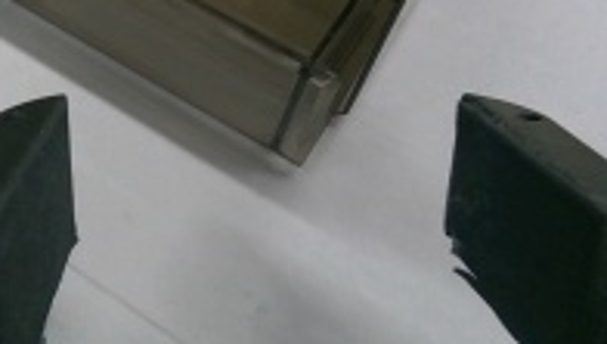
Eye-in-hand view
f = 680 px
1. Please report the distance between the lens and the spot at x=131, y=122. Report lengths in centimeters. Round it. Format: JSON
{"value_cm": 15}
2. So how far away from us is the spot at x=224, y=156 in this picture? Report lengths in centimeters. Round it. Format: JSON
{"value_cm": 15}
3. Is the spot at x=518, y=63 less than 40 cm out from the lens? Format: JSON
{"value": true}
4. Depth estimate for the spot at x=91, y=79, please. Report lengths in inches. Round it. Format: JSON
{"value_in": 6}
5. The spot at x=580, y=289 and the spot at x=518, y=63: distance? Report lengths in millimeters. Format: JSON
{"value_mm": 117}
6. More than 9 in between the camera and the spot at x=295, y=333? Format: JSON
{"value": false}
